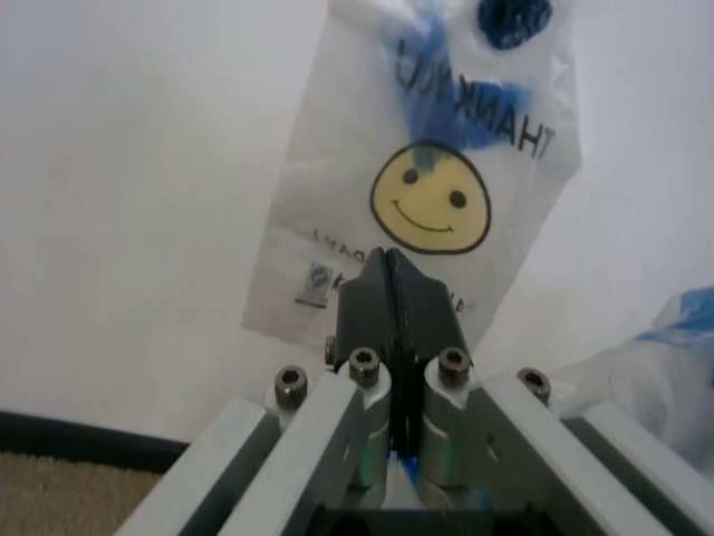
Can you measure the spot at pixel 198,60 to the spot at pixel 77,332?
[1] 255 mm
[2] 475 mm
[1] 255 mm
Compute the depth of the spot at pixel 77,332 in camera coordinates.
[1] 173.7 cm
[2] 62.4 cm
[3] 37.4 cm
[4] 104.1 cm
[3] 37.4 cm
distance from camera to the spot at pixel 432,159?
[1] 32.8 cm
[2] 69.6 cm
[1] 32.8 cm
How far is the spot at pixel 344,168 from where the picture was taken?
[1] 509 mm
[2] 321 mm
[2] 321 mm
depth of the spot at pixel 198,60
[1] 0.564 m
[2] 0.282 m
[2] 0.282 m
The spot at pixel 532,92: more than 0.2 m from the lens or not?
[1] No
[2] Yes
[2] Yes
